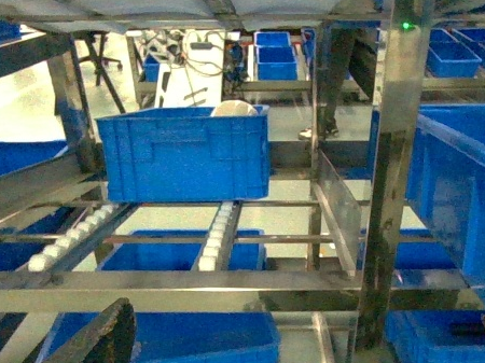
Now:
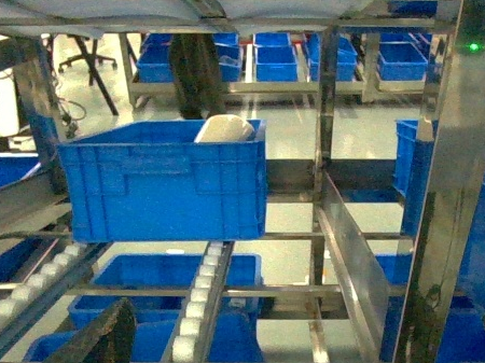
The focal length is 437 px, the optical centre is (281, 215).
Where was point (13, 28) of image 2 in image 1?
[53, 25]
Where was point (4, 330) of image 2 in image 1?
[65, 257]
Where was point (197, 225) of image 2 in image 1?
[212, 187]
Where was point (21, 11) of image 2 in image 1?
[71, 9]
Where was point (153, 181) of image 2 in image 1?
[175, 149]
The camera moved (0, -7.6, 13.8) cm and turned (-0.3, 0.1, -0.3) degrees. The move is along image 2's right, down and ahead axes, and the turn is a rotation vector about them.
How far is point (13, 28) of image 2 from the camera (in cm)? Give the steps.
In image 1: (53, 25)
Lens distortion: small
Without the rotation = (53, 25) rotated by (0.3, -0.1, 0.3) degrees = (53, 21)
Parallax in x = 53 − 13 = 40 px
Pixels from centre = 53 − 281 = -228 px
Depth = (focal length × move right − pixels from centre × move ahead) / parallax = (437 × 0 − (-228) × 13.8) / 40 = (0 − (-3146.4)) / 40 = 3146.4 / 40 = 78.7 cm
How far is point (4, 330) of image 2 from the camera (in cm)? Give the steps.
In image 1: (65, 257)
Lens distortion: small
Without the rotation = (65, 257) rotated by (0.3, -0.1, 0.3) degrees = (64, 254)
Parallax in y = 254 − 330 = -76 px
Pixels from centre = 254 − 215 = 39 px
Depth = (focal length × move down − pixels from centre × move ahead) / parallax = (437 × (-7.6) − 39 × 13.8) / (-76) = (-3321.2 − 538.2) / (-76) = -3859.4 / (-76) = 50.8 cm
